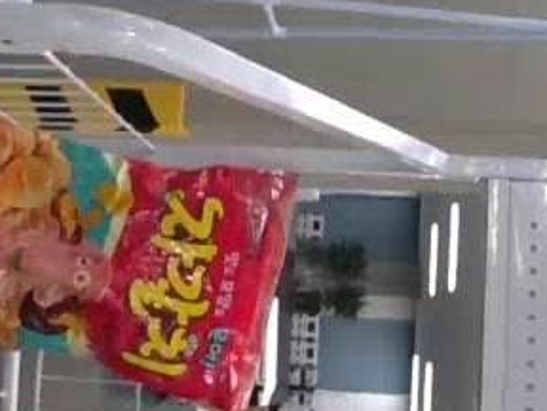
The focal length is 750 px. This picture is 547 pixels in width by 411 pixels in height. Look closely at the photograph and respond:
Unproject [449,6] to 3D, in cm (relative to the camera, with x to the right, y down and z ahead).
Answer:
(36.1, -40.7, 157.9)

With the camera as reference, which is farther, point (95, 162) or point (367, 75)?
point (367, 75)

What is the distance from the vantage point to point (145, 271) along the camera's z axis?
466 mm

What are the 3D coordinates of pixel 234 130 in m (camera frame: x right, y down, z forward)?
(-0.086, -0.162, 1.653)

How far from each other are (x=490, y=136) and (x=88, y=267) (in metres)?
1.283

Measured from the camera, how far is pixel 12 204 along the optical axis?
456mm

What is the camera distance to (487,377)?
1.677 feet

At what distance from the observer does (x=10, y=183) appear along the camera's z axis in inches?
18.00

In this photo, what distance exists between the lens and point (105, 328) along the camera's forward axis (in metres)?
0.467

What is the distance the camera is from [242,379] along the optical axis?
1.664 ft

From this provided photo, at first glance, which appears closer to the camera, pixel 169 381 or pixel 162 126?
pixel 169 381

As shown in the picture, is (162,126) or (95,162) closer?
(95,162)

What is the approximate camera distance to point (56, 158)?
470 mm

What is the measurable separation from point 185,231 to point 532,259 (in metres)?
0.242

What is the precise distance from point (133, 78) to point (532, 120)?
837 millimetres

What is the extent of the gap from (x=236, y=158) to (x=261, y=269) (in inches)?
3.24

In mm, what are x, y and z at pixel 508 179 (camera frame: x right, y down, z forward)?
(165, -17, 532)

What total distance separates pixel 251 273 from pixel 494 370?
0.594 ft

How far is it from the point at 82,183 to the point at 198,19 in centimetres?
121.9

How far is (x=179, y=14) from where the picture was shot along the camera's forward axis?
1.632 meters

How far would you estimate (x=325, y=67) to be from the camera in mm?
1586
